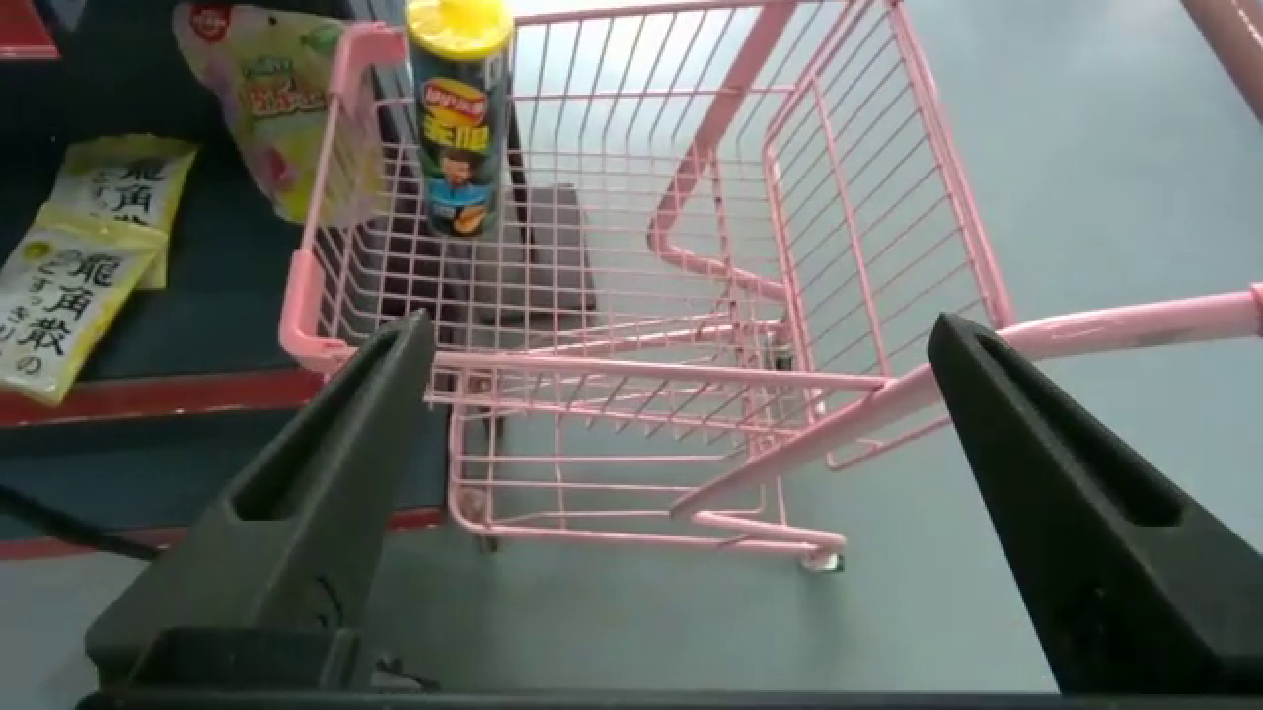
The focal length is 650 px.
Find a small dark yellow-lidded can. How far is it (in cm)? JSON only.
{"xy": [458, 146], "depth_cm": 48.6}
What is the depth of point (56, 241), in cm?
64.2
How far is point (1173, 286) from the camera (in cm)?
141.0
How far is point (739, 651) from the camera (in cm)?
104.2
